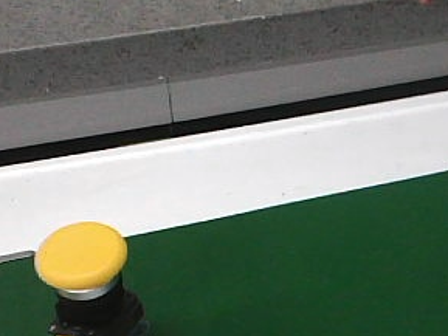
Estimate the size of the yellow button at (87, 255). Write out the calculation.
Actual size ≈ 3.7 cm
Edges: (36, 255), (126, 255)
Size in pixels = 126 - 36 = 90 px
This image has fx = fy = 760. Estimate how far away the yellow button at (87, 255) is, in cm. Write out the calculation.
Depth = focal length × actual size / size in pixels = 760 × 3.7 / 90 = 31.2 cm
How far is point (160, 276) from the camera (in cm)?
41.1
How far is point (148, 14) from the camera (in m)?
0.560
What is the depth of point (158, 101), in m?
0.595
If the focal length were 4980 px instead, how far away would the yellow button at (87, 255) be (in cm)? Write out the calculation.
Depth = focal length × actual size / size in pixels = 4980 × 3.7 / 90 = 204.7 cm
